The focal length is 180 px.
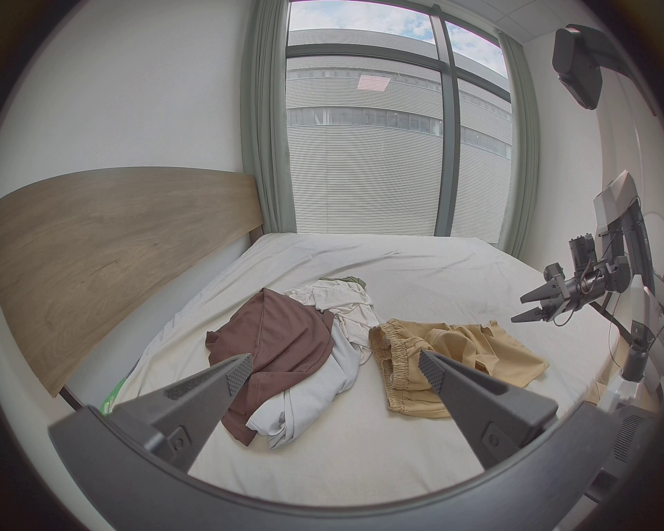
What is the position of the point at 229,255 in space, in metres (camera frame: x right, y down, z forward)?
(-0.591, -0.059, 0.952)

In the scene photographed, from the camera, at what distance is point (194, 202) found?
0.608 meters

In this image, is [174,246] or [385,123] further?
[385,123]

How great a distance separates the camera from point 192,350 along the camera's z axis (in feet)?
1.168

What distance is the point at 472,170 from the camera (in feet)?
4.055

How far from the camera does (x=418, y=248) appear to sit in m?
1.093

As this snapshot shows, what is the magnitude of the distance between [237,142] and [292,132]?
450 millimetres

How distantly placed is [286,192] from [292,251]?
0.548 m

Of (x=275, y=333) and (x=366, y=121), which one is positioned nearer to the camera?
(x=275, y=333)

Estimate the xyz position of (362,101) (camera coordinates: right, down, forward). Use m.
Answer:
(0.250, -1.331, 1.125)

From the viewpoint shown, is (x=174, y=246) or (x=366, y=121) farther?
(x=366, y=121)

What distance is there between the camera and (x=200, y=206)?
0.647 meters

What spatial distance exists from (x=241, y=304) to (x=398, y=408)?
0.517 metres

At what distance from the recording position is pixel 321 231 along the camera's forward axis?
1528 mm

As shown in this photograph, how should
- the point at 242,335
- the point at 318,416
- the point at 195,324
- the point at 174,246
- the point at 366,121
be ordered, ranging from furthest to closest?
the point at 366,121 > the point at 174,246 > the point at 195,324 > the point at 242,335 > the point at 318,416

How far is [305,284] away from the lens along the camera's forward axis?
675 millimetres

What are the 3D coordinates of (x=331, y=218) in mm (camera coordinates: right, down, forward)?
(0, -403, 1491)

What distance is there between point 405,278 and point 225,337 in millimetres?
671

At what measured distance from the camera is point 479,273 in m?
0.751

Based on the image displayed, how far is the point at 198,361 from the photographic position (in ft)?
1.088

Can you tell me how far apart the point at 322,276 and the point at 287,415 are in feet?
1.801

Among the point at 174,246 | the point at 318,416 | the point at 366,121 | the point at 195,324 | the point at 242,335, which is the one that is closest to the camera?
the point at 318,416

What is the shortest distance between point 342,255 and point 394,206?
851 mm
